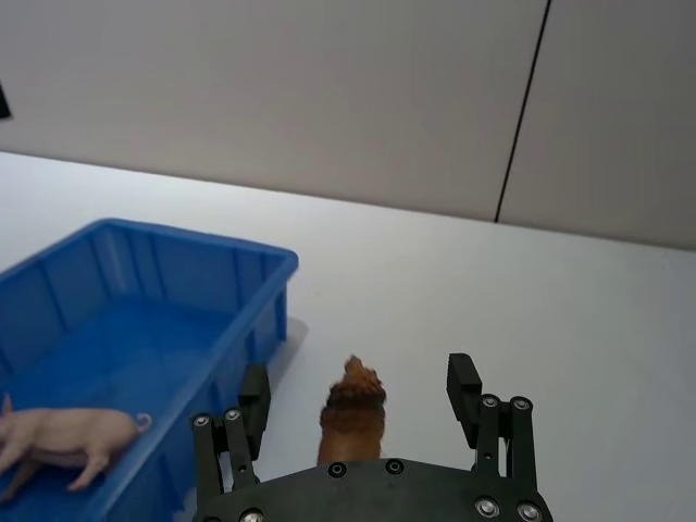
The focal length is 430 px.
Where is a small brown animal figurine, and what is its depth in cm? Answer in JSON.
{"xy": [350, 425], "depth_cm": 20.6}
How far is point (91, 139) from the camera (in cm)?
62.5
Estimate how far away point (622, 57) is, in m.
0.431
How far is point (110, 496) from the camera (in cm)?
16.1
